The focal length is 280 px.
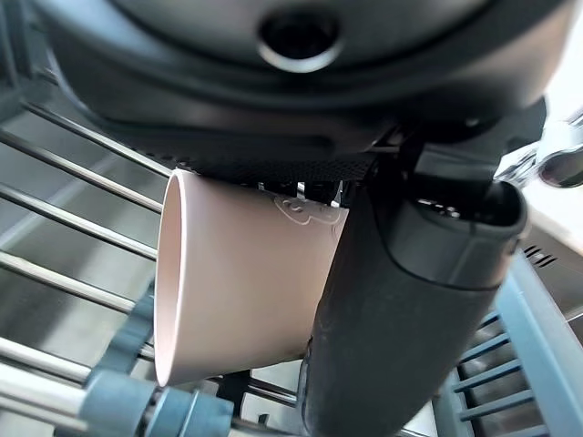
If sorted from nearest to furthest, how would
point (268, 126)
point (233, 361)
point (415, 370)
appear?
point (268, 126), point (415, 370), point (233, 361)

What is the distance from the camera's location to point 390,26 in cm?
4.5

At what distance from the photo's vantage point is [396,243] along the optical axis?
6.4cm

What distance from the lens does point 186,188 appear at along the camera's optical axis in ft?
0.310

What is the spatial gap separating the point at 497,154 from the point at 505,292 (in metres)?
0.150

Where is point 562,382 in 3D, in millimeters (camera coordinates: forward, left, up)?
(132, -124, -74)

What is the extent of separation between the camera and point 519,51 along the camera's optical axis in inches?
1.75

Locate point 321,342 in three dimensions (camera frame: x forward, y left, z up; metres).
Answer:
(0.095, -0.006, -0.039)

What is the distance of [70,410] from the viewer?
92mm

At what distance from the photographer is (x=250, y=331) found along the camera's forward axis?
10.8cm

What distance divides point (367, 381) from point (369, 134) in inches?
2.82

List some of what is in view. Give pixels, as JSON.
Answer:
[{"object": "pink cup", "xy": [237, 283]}]

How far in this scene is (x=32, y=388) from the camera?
9.0 cm

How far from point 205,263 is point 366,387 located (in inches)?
2.58

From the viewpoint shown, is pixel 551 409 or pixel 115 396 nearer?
pixel 115 396

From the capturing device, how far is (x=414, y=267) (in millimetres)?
64

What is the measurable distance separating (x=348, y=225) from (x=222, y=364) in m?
0.077

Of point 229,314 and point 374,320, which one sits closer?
point 374,320
